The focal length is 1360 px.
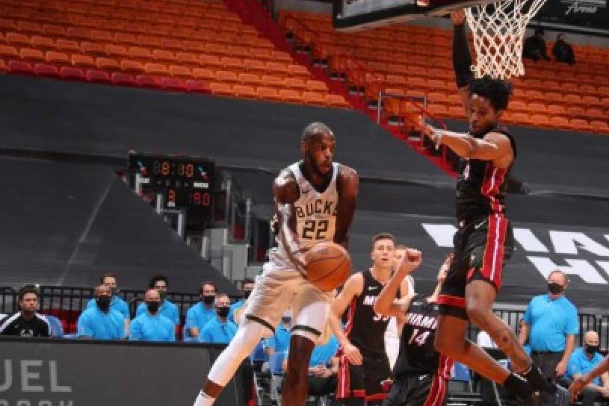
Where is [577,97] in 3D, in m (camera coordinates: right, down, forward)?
(5.96, -2.31, 29.56)

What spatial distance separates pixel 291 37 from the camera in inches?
1170

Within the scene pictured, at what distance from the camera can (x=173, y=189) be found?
67.3ft

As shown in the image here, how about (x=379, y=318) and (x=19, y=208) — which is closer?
(x=379, y=318)

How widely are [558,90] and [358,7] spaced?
700 inches

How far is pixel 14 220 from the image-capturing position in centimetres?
1973

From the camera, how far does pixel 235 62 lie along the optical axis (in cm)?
2717

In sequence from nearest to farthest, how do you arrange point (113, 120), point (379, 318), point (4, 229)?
point (379, 318), point (4, 229), point (113, 120)

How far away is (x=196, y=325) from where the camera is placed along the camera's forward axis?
1625 cm

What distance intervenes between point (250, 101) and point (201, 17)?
3657mm

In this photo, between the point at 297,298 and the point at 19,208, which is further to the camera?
the point at 19,208

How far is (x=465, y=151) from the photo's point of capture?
707 centimetres

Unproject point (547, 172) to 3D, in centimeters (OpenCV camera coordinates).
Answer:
(456, -58, 2541)

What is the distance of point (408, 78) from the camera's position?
28.3m

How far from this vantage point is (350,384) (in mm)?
10885

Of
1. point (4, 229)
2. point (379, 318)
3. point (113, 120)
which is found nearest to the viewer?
point (379, 318)

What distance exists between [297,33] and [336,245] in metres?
21.4

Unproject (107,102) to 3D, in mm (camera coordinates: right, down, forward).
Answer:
(-3469, -1775, 24209)

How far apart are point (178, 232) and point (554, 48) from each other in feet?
44.3

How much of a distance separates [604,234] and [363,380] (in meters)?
12.4

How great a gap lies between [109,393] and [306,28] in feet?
56.4

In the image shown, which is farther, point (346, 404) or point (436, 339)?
point (346, 404)

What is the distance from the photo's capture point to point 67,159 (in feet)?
73.0
